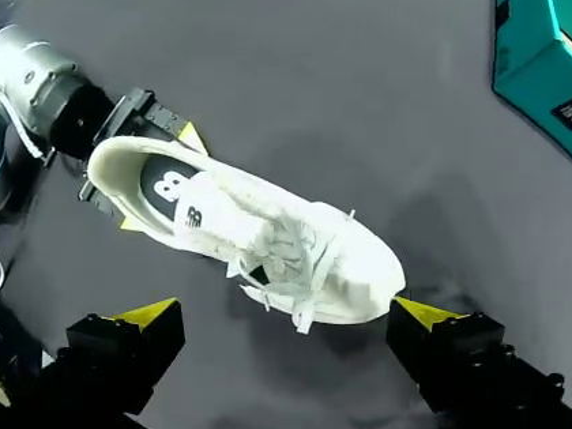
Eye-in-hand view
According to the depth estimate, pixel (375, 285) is 230 mm from the camera.
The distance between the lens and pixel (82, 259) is 300 mm.
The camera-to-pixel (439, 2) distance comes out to 292 mm.
